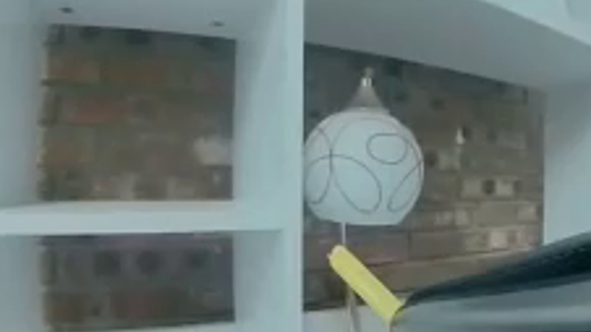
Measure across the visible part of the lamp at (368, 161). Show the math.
Physical span ≈ 12.4 cm
Endpoints: (317, 218), (402, 125)
Apparent span = sqrt((402 - 317)^2 + (218 - 125)^2) = 126 px
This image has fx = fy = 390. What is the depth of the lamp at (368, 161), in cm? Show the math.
Distance from the camera = focal length * physical span / apparent span = 390 * 12.4 / 126 = 38.4 cm
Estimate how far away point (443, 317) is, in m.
0.12
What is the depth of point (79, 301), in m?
0.52
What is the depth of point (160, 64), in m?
0.56
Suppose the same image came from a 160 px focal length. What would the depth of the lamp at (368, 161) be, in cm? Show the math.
Distance from the camera = focal length * physical span / apparent span = 160 * 12.4 / 126 = 15.7 cm
